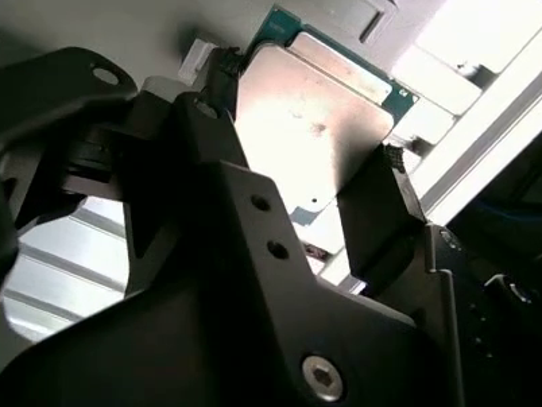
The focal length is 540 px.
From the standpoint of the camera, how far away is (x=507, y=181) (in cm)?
120.4

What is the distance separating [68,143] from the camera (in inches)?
4.00

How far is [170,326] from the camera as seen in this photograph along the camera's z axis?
0.072m

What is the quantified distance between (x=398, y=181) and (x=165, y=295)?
87 mm

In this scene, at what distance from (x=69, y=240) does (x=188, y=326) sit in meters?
0.231

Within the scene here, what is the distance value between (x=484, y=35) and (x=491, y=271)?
1.272m

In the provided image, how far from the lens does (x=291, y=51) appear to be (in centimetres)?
13.9

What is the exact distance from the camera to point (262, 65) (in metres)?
0.139

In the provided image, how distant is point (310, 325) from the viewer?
0.073m

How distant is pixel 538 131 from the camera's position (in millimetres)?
243

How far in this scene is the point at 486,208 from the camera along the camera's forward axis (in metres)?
1.234

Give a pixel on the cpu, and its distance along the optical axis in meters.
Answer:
[317,105], 0.147 meters

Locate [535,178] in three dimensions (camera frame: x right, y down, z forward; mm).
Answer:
(587, -54, 1195)

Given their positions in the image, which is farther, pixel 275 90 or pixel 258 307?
pixel 275 90

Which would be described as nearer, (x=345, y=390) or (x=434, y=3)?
(x=345, y=390)

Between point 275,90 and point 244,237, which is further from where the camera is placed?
point 275,90

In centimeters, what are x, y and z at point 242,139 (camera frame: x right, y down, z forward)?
(-0.8, -1.8, 15.1)

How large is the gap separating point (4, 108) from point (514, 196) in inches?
50.76
